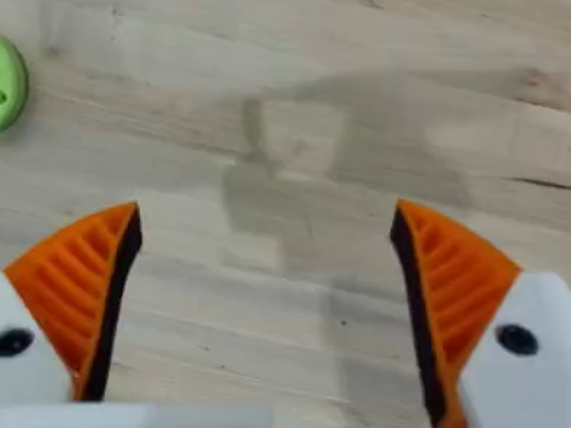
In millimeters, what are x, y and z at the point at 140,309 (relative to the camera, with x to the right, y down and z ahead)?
(-126, 83, 458)

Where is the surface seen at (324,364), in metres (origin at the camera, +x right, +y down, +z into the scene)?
(0.033, 0.130, 0.468)

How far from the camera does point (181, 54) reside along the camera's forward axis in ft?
1.380

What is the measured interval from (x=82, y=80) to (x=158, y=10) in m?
0.084

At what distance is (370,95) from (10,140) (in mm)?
299

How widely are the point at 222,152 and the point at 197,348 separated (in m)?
0.173

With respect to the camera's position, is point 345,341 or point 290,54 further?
point 345,341

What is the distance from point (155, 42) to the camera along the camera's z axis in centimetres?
41.9

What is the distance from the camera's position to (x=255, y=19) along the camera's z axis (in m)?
0.416

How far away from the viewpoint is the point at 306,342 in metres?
0.464

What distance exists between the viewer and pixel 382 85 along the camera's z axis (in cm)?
42.6

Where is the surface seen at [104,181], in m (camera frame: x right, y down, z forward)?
(-0.152, -0.028, 0.438)

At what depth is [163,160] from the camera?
0.435 metres

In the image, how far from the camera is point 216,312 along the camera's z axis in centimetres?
45.9

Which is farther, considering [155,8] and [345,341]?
[345,341]

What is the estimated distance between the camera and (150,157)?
1.427 feet

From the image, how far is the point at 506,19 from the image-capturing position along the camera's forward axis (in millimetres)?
419

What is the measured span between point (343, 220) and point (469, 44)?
0.556 feet

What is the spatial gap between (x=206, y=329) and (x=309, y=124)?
7.74 inches

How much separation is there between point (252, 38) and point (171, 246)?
0.184 m

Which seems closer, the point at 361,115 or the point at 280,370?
the point at 361,115
